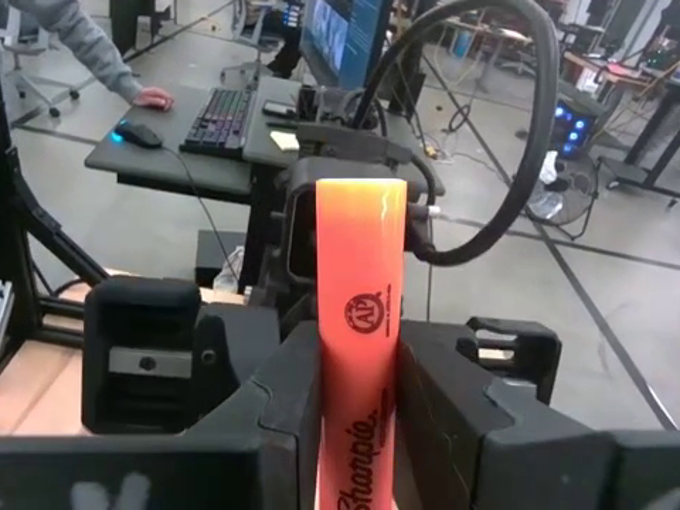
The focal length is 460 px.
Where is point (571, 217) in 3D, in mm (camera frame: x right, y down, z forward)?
(1636, -265, 3362)

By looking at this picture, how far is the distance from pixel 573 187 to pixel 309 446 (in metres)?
3.642

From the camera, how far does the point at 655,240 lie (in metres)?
3.690

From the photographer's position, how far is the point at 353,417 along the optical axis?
9.4 cm

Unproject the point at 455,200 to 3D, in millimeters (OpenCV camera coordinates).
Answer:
(821, -391, 3367)

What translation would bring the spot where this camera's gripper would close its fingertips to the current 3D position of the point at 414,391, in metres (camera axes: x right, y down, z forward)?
(0.010, 0.006, -0.023)

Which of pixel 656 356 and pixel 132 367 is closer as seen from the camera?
pixel 132 367

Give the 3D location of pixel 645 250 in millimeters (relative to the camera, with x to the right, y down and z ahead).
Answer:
(2237, -35, 3504)

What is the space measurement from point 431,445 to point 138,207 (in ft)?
8.366

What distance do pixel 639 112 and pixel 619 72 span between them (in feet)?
1.307

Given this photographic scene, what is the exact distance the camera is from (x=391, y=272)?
0.090 m

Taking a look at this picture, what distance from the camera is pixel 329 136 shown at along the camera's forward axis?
264 millimetres

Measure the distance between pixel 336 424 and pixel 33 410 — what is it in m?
0.613

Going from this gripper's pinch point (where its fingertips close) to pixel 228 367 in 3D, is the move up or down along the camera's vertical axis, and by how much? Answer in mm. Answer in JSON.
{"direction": "down", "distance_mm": 19}

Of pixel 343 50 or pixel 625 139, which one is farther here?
pixel 625 139

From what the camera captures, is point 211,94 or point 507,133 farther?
point 507,133

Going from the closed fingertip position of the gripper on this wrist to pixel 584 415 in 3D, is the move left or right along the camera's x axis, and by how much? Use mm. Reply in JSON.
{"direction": "right", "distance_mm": 1039}

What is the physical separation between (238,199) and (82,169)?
200.3 centimetres

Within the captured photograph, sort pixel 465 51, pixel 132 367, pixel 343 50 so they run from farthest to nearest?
pixel 465 51 > pixel 343 50 > pixel 132 367

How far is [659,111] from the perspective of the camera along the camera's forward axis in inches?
162.77

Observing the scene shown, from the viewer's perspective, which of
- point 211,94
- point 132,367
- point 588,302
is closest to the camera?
point 132,367

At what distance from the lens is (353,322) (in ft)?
0.301

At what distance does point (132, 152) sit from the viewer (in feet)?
3.244

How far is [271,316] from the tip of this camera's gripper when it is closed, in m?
0.061

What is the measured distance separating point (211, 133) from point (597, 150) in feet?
13.950

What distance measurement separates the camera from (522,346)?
0.632 ft

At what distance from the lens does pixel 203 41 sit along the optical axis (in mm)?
4544
